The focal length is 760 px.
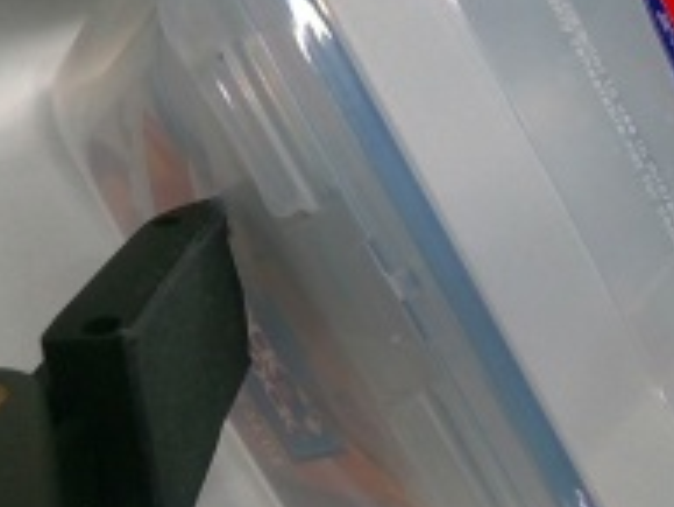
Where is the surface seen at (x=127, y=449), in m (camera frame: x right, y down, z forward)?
(-0.018, 0.017, 0.066)

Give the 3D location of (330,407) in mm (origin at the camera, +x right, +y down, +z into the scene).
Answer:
(-1, 19, 96)

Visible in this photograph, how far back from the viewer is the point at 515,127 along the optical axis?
8.5 centimetres

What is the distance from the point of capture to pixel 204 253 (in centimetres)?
8.2

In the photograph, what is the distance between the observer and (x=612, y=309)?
0.284ft

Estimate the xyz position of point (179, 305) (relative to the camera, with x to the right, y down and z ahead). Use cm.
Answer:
(-1.5, 0.5, 7.5)

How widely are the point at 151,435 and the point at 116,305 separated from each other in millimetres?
12

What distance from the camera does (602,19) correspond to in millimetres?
104

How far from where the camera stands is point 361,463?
0.322 ft

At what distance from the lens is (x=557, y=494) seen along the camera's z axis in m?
0.073

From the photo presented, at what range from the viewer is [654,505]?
0.266ft

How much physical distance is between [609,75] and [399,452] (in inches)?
2.27

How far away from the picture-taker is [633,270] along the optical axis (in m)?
0.091

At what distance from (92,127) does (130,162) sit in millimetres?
11

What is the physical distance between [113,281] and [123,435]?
0.051 feet

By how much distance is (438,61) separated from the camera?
0.265ft

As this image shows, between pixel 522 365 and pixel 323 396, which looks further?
pixel 323 396

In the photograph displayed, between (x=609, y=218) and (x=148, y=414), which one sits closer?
(x=148, y=414)

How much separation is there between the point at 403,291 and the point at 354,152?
0.014 m

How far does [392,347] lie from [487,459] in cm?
1.5
